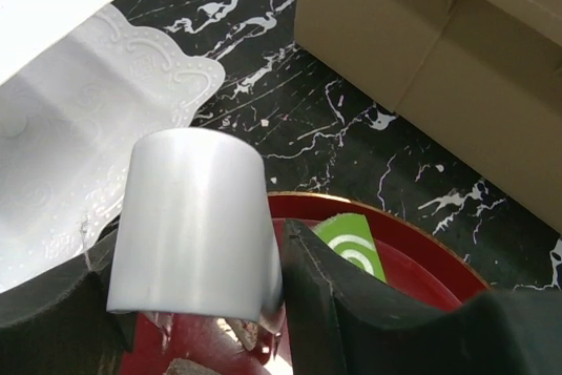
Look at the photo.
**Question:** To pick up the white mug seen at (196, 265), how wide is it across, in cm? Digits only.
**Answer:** 3.7

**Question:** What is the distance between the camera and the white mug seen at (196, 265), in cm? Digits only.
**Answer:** 9.7

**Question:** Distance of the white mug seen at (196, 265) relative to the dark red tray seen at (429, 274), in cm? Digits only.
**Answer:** 25.0

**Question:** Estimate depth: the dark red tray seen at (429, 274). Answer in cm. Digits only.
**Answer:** 30.1

